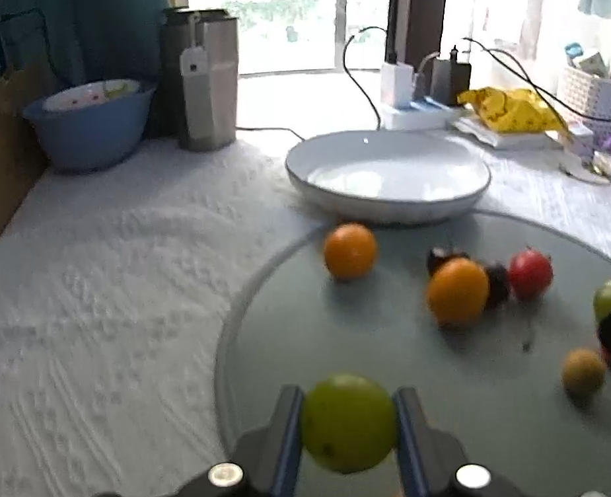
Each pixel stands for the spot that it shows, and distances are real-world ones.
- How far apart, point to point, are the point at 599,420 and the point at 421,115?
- 17.0 inches.
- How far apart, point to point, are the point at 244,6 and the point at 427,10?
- 59.4 inches.
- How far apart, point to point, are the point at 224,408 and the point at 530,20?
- 97.2 inches.
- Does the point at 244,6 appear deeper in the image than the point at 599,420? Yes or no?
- Yes.
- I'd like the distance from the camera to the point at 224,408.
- 7.0 inches.
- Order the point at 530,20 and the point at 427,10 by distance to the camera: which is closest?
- The point at 427,10.
